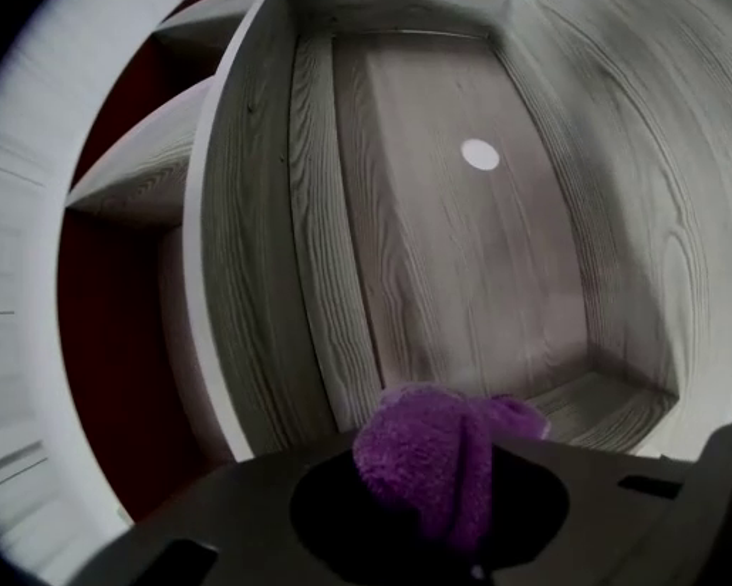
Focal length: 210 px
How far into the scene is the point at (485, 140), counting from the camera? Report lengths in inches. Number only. 8
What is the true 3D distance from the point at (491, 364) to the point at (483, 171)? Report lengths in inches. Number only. 8
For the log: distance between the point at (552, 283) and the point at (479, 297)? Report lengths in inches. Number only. 4
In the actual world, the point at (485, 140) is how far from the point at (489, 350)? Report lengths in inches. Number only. 9
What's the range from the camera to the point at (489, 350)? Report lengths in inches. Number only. 7
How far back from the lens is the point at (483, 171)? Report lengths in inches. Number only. 8
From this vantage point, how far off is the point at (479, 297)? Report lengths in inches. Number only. 7
